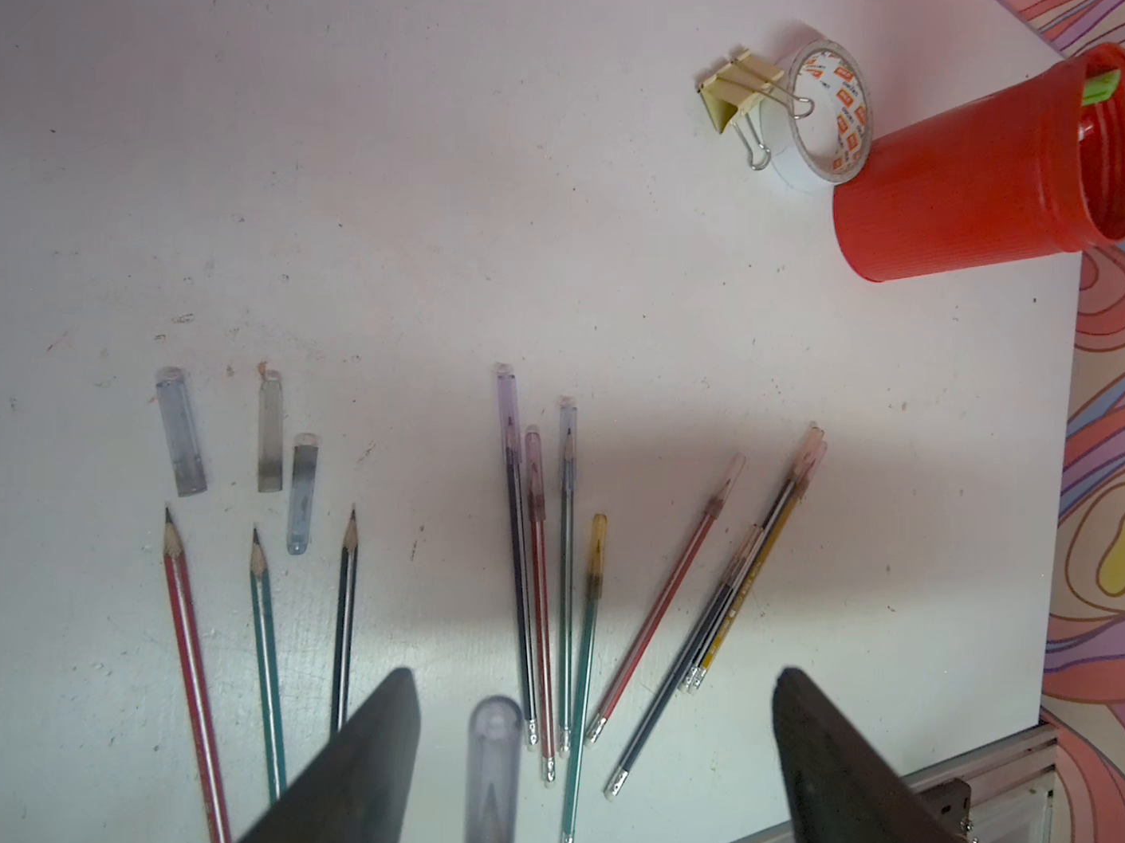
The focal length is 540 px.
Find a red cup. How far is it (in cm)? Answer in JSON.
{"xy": [987, 182], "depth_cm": 33.0}
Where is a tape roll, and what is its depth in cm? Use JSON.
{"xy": [817, 146], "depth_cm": 41.1}
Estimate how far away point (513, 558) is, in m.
0.31
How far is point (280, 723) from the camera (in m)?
0.26
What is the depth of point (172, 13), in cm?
22.7
